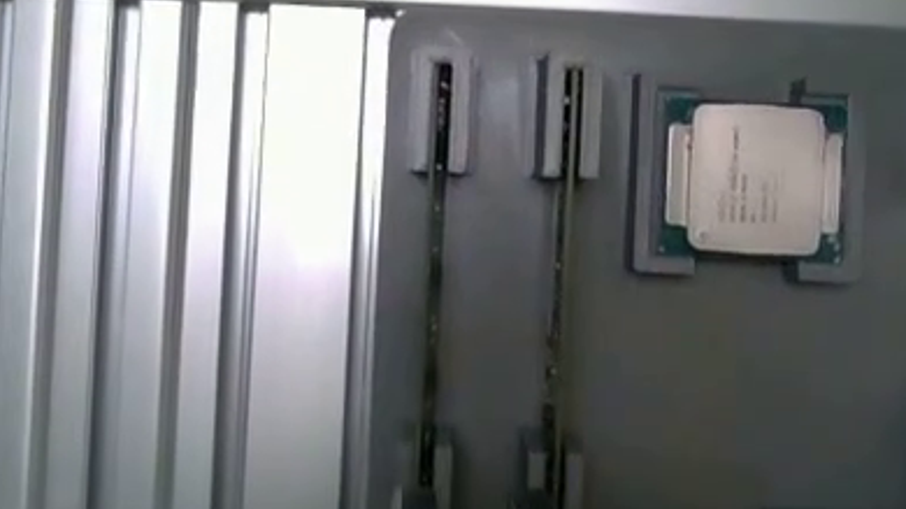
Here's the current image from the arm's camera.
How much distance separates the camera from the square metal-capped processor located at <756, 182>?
I'd estimate 0.254 metres.
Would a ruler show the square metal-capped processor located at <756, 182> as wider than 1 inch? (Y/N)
Y
